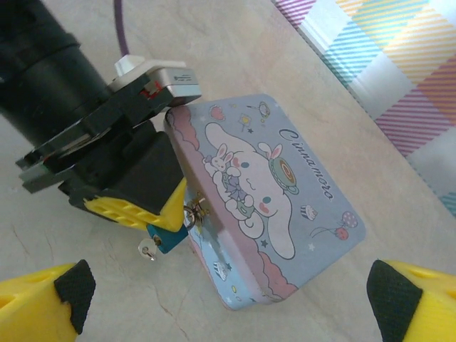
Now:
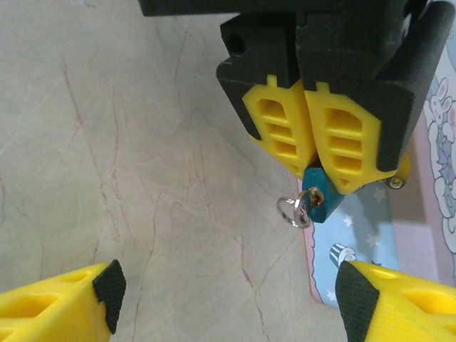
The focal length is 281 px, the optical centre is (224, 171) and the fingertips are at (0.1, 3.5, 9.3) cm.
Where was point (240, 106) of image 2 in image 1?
[91, 211]
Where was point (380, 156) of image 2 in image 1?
[149, 210]
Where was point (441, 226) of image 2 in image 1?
[238, 227]
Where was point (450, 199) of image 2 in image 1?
[244, 208]
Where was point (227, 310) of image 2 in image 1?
[155, 337]
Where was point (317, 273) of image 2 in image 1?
[220, 290]
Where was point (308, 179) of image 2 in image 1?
[150, 232]
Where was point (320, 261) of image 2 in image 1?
[216, 280]
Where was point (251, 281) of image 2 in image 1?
[169, 312]
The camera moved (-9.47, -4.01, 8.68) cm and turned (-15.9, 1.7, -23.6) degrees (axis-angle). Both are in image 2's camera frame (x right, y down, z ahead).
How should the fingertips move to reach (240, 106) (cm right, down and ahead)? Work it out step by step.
Same point in image 1: (91, 211)
Lens distortion: small
Without the rotation = (91, 211) rotated by (15.9, -1.7, 23.6) degrees = (88, 74)
Parallax in x = 88 - 240 = -152 px
Pixels from centre = 88 - 224 = -136 px
Depth = (focal length × move right - pixels from centre × move ahead) / parallax = (281 × (-9.47) - (-136) × 8.68) / (-152) = (-2661.07 - (-1180.48)) / (-152) = -1480.59 / (-152) = 9.7 cm
Right of the camera = (x - centre x) × depth / focal length = (240 - 224) × 9.7 / 281 = 0.6 cm
Down from the camera = (y - centre y) × depth / focal length = (106 - 171) × 9.7 / 281 = -2.2 cm
From the fingertips = (right, down, depth) - fingertips = (0.6, -2.2, 9.7) - (0.1, 3.5, 9.3) = (0.5, -5.7, 0.4) cm
Between the fingers? no
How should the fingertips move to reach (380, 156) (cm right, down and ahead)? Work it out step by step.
Same point in image 1: (149, 210)
Lens distortion: small
Without the rotation = (149, 210) rotated by (15.9, -1.7, 23.6) degrees = (146, 98)
Parallax in x = 146 - 380 = -234 px
Pixels from centre = 146 - 224 = -78 px
Depth = (focal length × move right - pixels from centre × move ahead) / parallax = (281 × (-9.47) - (-78) × 8.68) / (-234) = (-2661.07 - (-677.04)) / (-234) = -1984.03 / (-234) = 8.5 cm
Right of the camera = (x - centre x) × depth / focal length = (380 - 224) × 8.5 / 281 = 4.7 cm
Down from the camera = (y - centre y) × depth / focal length = (156 - 171) × 8.5 / 281 = -0.5 cm
From the fingertips = (right, down, depth) - fingertips = (4.7, -0.5, 8.5) - (0.1, 3.5, 9.3) = (4.6, -4.0, -0.8) cm
Between the fingers? no
